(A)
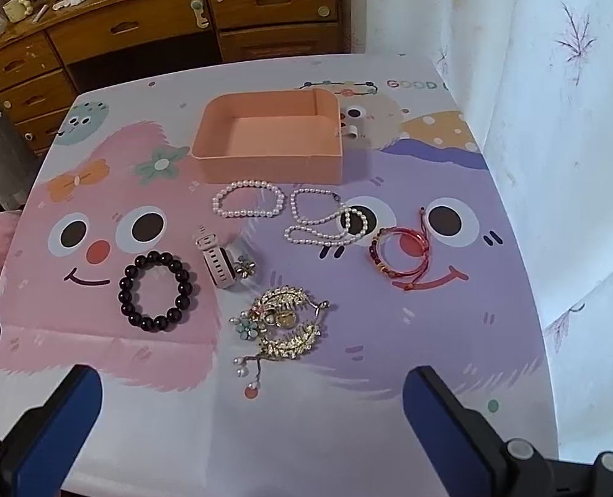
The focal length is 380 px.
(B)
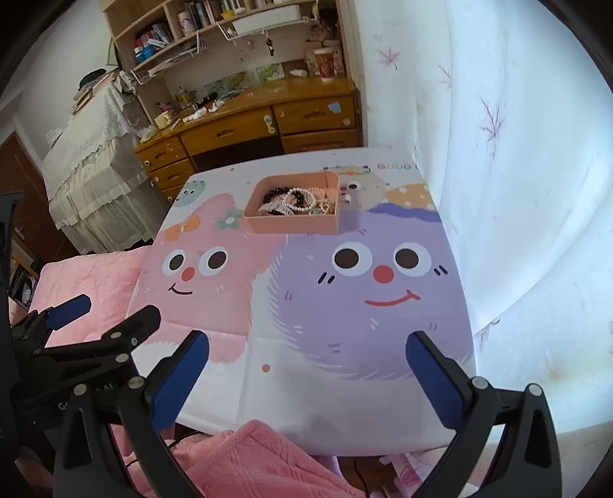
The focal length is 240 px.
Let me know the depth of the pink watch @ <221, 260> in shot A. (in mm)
About 392 mm
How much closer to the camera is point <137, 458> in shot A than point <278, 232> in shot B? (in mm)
148 mm
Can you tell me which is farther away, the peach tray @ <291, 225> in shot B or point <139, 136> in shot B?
Point <139, 136> in shot B
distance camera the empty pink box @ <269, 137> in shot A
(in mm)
About 492 mm
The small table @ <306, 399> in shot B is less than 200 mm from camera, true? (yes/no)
No
